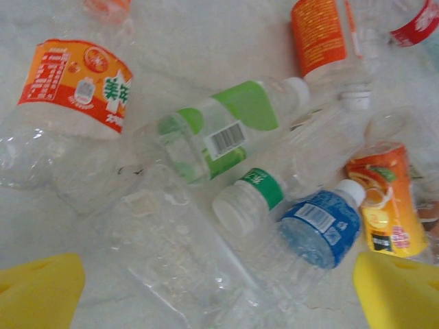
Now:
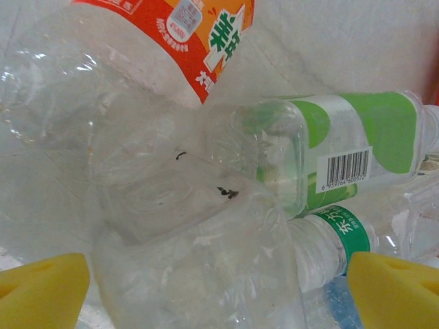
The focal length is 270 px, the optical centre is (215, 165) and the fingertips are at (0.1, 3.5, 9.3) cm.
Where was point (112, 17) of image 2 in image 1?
[42, 105]
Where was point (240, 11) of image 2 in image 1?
[118, 73]
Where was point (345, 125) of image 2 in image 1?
[214, 113]
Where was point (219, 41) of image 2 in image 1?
[112, 94]
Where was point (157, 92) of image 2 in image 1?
[84, 136]
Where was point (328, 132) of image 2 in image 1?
[203, 121]
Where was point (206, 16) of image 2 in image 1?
[97, 85]
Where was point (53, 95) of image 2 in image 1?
[25, 157]
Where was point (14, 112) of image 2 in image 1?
[6, 173]
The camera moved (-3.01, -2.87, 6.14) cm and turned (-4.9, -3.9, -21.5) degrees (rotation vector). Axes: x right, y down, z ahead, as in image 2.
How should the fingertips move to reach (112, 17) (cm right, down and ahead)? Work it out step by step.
Match in image 1: (42, 105)
Lens distortion: small, but the point shifts too little to triangulate reliably
Estimated depth ≈ 7.8 cm
Right of the camera = (x - centre x) · depth / focal length = (112 - 215) · 7.8 / 270 = -3.0 cm
Down from the camera = (y - centre y) · depth / focal length = (17 - 165) · 7.8 / 270 = -4.3 cm
Offset = (right, down, depth) - fingertips = (-3.0, -4.3, 7.8) - (0.1, 3.5, 9.3) = (-3.1, -7.8, -1.5) cm
Between the fingers? no
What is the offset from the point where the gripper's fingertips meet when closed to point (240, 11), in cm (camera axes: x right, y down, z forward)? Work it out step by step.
Match in image 1: (118, 73)
Lens distortion: small
With the camera's turn undone = (118, 73) rotated by (4.9, 3.9, 21.5) degrees = (180, 22)
Disparity in x = 180 - 240 = -60 px
Pixels from centre = 180 - 215 = -35 px
Depth = (focal length · move right - pixels from centre · move ahead) / disparity = (270 · (-3.01) - (-35) · 6.14) / (-60) = (-812.7 - (-214.9)) / (-60) = -597.8 / (-60) = 10.0 cm
Right of the camera = (x - centre x) · depth / focal length = (240 - 215) · 10.0 / 270 = 0.9 cm
Down from the camera = (y - centre y) · depth / focal length = (11 - 165) · 10.0 / 270 = -5.7 cm
Offset = (right, down, depth) - fingertips = (0.9, -5.7, 10.0) - (0.1, 3.5, 9.3) = (0.8, -9.2, 0.7) cm
Between the fingers? no
